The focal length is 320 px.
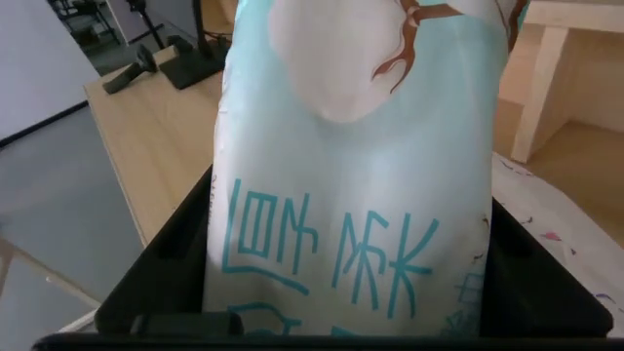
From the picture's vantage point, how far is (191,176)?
1.654 ft

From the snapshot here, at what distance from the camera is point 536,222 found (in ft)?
0.78

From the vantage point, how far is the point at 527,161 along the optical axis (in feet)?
1.35

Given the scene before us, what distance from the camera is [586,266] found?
0.718 ft

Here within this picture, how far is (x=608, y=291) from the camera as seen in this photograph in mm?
209

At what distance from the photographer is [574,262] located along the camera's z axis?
22.2 centimetres
